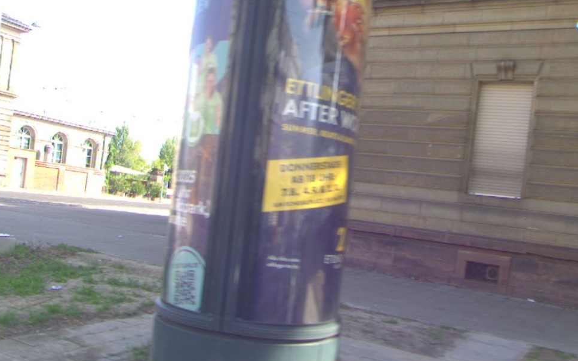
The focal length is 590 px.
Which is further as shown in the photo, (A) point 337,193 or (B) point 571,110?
(B) point 571,110

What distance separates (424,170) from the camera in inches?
464

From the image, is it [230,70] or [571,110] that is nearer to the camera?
[230,70]

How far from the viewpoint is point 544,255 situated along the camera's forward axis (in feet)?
34.3

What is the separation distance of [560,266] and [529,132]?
243 cm

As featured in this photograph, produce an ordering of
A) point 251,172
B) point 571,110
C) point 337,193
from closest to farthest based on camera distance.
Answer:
point 251,172 < point 337,193 < point 571,110

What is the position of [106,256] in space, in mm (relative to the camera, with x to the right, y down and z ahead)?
(-3047, 1235, 9776)

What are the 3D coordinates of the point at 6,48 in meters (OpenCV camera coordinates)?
(-18.22, -8.19, 38.11)

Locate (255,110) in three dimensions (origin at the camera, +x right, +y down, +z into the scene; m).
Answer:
(-0.23, -0.47, 4.09)

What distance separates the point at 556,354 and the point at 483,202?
5169mm

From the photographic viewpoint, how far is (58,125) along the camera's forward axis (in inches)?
1897

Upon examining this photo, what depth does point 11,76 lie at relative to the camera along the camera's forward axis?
38.6m

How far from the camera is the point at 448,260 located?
1131 cm

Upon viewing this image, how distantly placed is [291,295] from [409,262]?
7.92 m

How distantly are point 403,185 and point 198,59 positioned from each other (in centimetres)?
818

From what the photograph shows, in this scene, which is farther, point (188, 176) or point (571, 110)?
point (571, 110)

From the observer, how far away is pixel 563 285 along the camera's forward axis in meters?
10.3

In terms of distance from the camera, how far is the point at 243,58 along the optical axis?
13.7ft

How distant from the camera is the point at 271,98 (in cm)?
413

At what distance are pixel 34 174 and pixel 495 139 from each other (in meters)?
36.8

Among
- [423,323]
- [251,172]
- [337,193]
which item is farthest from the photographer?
[423,323]

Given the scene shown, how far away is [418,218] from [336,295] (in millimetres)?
7532

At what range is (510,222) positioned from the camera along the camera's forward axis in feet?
35.7
